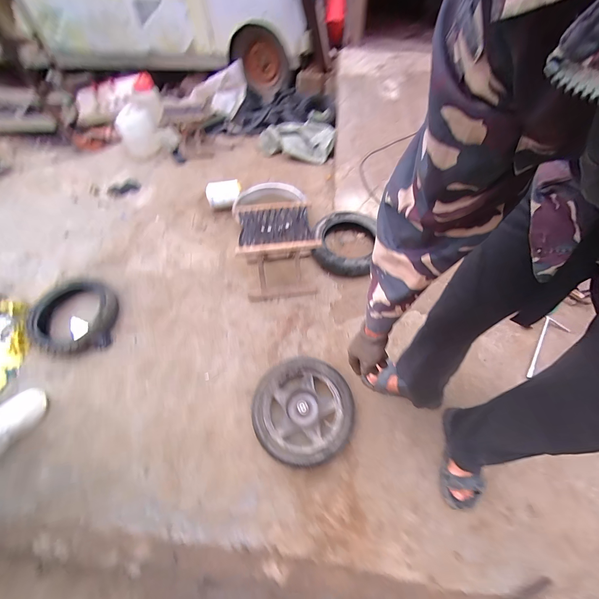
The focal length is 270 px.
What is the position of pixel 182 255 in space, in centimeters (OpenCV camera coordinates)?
(-59.0, -22.2, 136.0)

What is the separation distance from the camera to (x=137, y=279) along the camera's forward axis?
3.782ft

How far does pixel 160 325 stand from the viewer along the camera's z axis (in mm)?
1108

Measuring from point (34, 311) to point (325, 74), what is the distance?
7.993ft

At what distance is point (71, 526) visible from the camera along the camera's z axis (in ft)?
2.710

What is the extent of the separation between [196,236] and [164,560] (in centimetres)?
123.5

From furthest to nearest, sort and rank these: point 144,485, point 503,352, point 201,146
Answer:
point 201,146
point 503,352
point 144,485

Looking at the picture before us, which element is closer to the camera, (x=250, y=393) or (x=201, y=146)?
(x=250, y=393)

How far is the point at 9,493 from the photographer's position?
84.0 cm

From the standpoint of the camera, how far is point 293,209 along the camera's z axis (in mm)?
1040

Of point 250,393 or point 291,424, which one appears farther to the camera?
point 250,393

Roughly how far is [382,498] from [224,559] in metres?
0.504

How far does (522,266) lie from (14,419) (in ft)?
4.901

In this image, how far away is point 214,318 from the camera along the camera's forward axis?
1141mm

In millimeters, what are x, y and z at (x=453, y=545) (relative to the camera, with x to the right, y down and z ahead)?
(444, 709, 773)

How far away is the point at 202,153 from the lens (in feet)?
6.342

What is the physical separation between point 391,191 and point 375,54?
238.5cm

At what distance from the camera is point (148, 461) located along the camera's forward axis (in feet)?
2.943

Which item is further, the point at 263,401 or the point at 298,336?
the point at 298,336

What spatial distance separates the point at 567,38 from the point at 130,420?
4.007ft

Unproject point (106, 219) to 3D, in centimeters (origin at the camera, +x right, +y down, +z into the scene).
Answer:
(-112.3, -46.8, 156.4)

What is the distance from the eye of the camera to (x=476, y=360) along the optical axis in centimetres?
101.3

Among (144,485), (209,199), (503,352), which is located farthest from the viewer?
(209,199)
